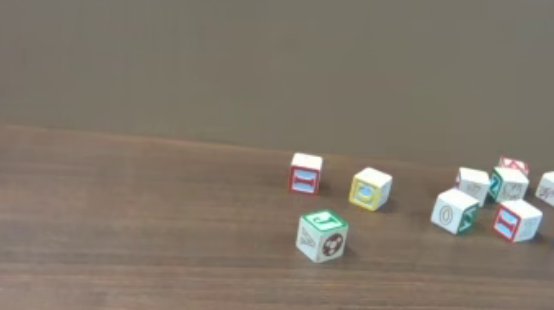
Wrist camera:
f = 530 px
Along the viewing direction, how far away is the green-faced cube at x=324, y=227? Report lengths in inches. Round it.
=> 17 in
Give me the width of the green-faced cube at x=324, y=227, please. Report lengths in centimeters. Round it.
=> 4 cm
